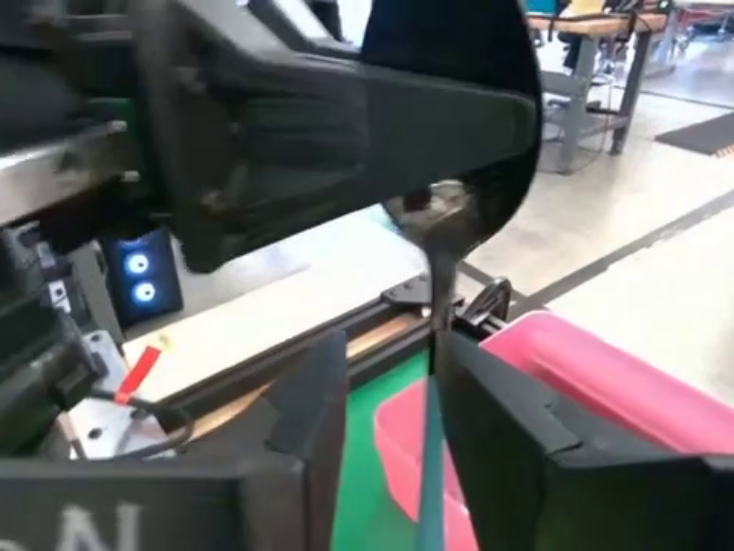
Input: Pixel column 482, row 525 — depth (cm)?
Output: ~8.3 cm
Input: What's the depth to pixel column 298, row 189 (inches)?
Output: ~4.5 in
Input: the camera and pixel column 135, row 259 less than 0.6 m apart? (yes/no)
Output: no
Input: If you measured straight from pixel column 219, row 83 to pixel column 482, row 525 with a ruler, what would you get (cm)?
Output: ~9.8 cm
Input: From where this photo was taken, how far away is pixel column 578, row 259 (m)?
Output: ~2.197 m
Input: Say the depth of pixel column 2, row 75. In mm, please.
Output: ~89 mm
